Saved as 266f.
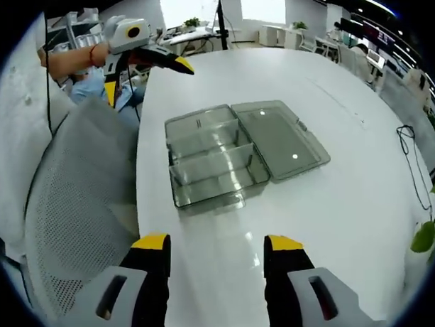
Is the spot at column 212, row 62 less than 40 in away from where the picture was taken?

yes

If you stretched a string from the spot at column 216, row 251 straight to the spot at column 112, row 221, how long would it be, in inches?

Straight line: 6.4 in.

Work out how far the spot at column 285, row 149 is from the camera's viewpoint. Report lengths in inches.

The camera is 8.5 in from the spot at column 285, row 149.

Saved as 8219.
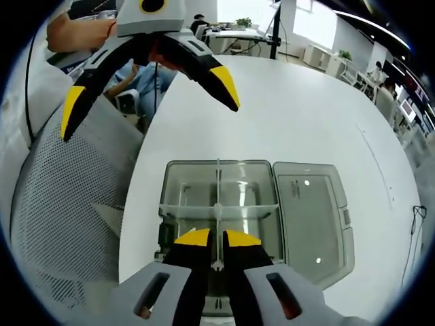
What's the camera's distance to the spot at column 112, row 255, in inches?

I'd estimate 5.4 in.

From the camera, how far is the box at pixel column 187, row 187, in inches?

It's roughly 7.3 in from the lens.

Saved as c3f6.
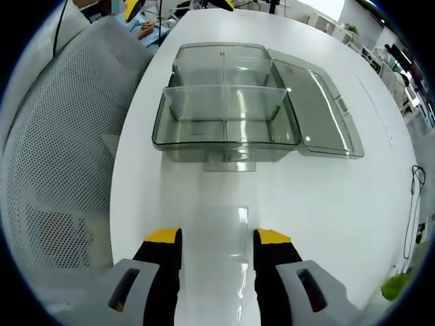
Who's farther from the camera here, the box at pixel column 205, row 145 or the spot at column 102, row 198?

The farther one is the spot at column 102, row 198.

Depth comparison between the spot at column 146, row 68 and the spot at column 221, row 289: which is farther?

The farther one is the spot at column 146, row 68.

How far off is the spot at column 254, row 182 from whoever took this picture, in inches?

That's 5.3 in.

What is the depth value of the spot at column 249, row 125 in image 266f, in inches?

9.5 in or so.

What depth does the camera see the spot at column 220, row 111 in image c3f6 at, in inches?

It's 5.6 in away.

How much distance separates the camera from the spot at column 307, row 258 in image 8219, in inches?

Looks like 4.4 in.

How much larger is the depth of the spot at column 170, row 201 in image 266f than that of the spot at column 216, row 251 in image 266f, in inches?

It's 1.7 in deeper.

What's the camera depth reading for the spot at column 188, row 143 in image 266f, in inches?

9.0 in.

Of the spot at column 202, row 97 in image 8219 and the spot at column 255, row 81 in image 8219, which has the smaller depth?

The spot at column 202, row 97 in image 8219 is closer to the camera.

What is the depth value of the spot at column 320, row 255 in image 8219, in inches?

4.4 in.

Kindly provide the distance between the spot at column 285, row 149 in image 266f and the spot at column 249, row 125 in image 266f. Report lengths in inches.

The distance is about 2.8 in.

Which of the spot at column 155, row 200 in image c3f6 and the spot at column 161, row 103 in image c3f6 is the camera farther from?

That's the spot at column 155, row 200 in image c3f6.

